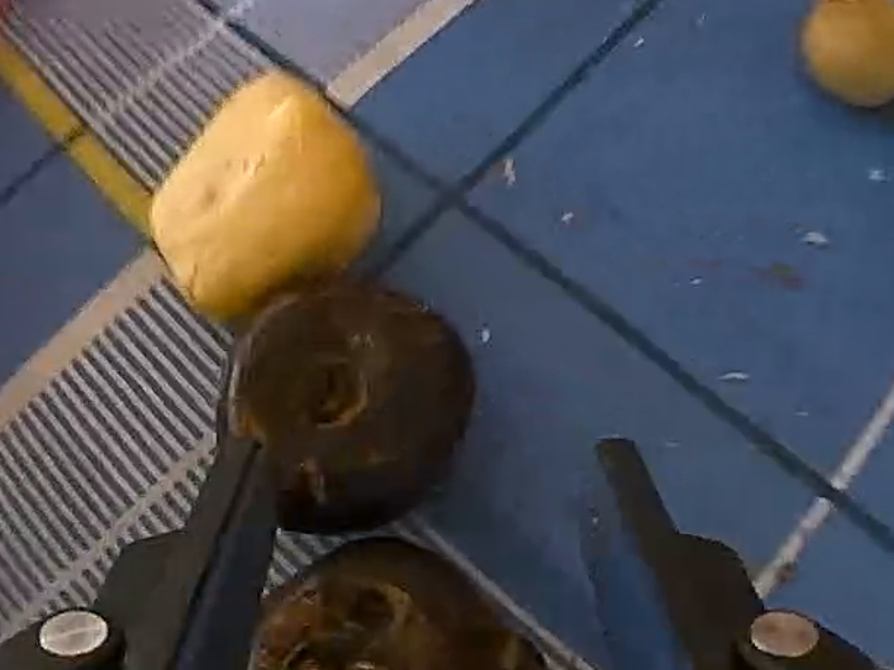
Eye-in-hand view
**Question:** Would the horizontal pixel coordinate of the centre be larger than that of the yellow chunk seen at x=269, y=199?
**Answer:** Yes.

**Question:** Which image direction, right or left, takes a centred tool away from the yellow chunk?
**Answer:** Right.

